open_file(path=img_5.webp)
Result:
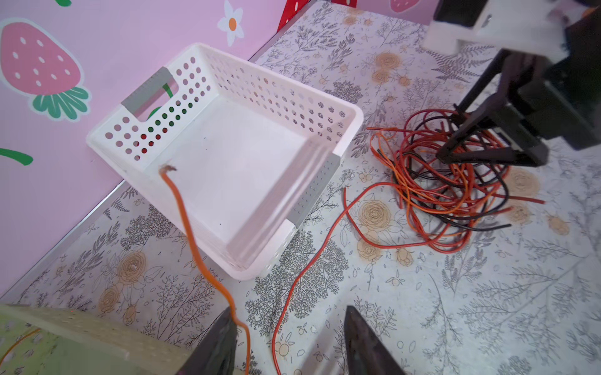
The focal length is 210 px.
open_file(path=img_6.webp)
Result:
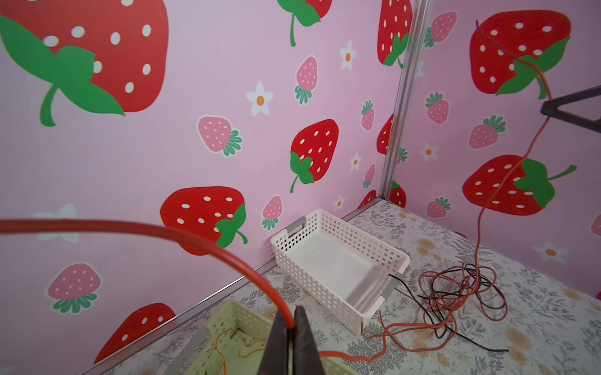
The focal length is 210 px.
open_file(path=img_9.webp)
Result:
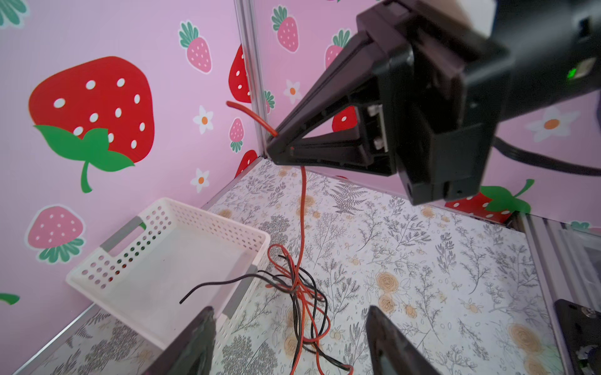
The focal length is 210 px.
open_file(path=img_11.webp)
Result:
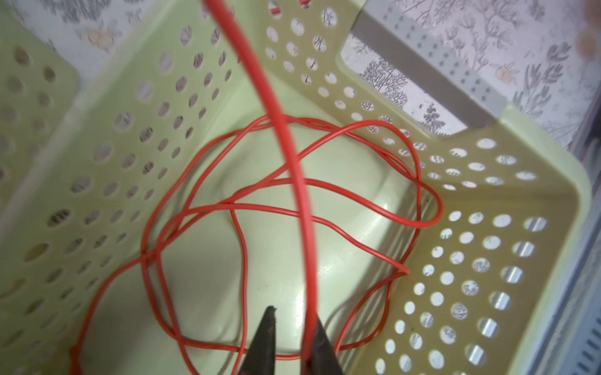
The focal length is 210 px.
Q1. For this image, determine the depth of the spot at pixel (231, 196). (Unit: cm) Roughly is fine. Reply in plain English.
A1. The spot at pixel (231, 196) is at a depth of 16 centimeters.

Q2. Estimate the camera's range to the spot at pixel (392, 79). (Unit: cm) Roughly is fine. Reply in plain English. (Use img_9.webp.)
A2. The spot at pixel (392, 79) lies at roughly 9 centimeters from the camera.

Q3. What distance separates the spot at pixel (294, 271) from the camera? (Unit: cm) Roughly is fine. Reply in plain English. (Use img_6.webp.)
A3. The distance between the lens and the spot at pixel (294, 271) is 52 centimeters.

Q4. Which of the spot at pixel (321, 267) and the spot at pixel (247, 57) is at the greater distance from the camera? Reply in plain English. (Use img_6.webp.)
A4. Of the spot at pixel (321, 267) and the spot at pixel (247, 57), the camera is farther from the spot at pixel (321, 267).

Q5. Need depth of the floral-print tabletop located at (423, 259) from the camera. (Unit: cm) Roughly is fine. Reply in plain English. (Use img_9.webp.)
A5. The camera sees the floral-print tabletop located at (423, 259) at a depth of 43 centimeters.

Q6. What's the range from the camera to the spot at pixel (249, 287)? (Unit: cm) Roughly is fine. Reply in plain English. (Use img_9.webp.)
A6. The distance from the camera to the spot at pixel (249, 287) is 37 centimeters.

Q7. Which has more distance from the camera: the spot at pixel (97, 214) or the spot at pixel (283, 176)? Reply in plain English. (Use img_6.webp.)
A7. Between the spot at pixel (283, 176) and the spot at pixel (97, 214), the one lying at greater depth is the spot at pixel (283, 176).

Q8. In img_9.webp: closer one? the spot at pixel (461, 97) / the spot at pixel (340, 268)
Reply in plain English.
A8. From the camera's viewpoint, the closer of the spot at pixel (461, 97) and the spot at pixel (340, 268) is the spot at pixel (461, 97).

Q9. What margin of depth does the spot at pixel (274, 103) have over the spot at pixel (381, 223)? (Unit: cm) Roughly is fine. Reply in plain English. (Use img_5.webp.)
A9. Relative to the camera, the spot at pixel (274, 103) is deeper than the spot at pixel (381, 223) by 6 centimeters.

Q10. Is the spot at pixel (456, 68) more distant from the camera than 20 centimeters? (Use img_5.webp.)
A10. yes

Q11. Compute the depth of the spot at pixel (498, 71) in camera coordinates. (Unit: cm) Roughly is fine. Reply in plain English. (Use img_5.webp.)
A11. The spot at pixel (498, 71) appears at a camera distance of 21 centimeters.

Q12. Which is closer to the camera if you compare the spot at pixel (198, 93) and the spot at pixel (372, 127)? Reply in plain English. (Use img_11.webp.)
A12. Checking the spot at pixel (198, 93) against the spot at pixel (372, 127), the one with less depth is the spot at pixel (198, 93).

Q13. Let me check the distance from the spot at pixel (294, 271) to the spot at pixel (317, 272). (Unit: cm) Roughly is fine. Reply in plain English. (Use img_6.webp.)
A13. The real-world distance between the spot at pixel (294, 271) and the spot at pixel (317, 272) is approximately 8 centimeters.

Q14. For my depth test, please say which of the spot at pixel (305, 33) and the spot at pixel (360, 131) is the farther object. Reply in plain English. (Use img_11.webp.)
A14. Between the spot at pixel (305, 33) and the spot at pixel (360, 131), the object deeper in the scene is the spot at pixel (360, 131).

